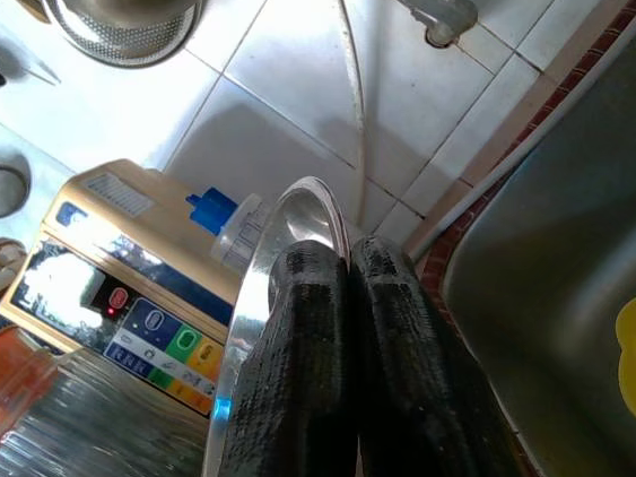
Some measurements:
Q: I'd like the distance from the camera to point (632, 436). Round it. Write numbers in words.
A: Thirty-one centimetres
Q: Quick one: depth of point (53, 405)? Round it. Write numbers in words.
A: Twenty-eight centimetres
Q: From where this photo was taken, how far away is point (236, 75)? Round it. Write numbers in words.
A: Forty-eight centimetres
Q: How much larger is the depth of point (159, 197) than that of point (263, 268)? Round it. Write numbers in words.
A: Nineteen centimetres
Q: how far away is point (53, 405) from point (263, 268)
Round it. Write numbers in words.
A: Eighteen centimetres
